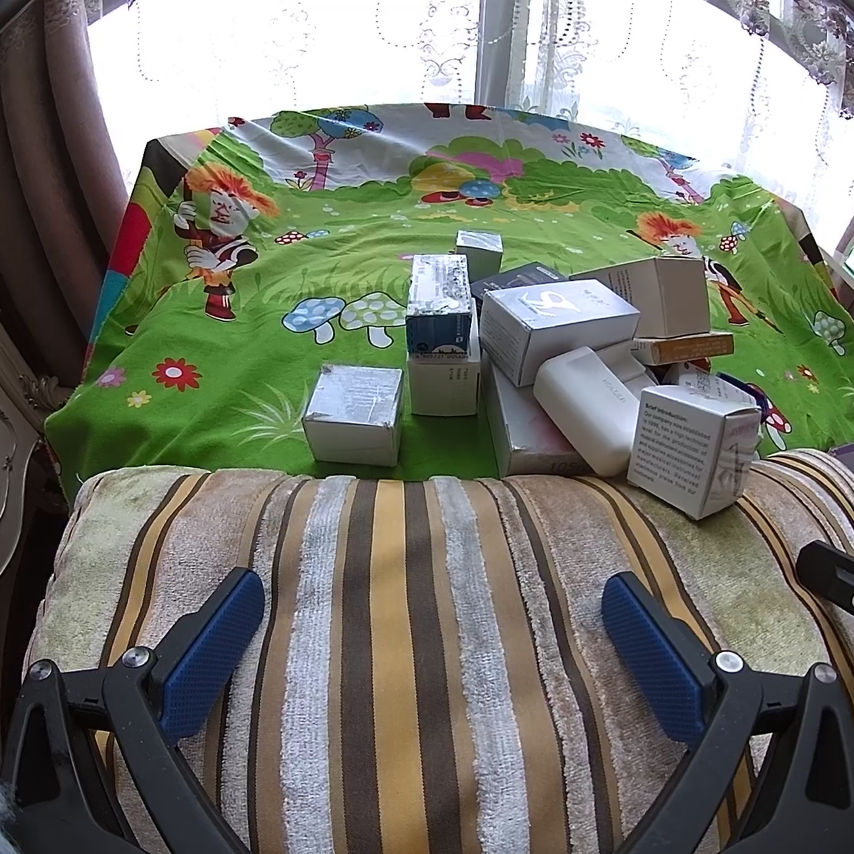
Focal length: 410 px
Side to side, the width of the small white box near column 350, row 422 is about 0.046 meters.
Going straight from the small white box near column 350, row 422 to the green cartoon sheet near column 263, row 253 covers 0.302 meters.
